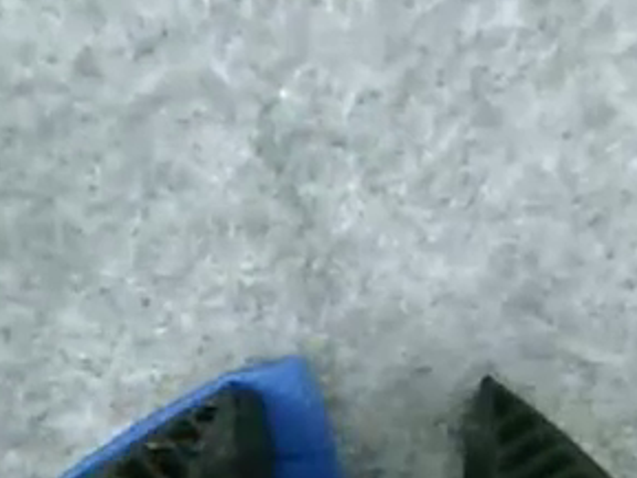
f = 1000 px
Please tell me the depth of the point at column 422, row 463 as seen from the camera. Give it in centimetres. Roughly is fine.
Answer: 13
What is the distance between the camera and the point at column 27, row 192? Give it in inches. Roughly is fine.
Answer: 5
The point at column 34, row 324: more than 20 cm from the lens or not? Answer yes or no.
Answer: No
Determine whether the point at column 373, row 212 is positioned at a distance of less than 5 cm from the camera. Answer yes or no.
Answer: No
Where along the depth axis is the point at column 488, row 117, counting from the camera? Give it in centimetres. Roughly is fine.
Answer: 11
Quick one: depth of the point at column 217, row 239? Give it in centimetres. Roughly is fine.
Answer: 12
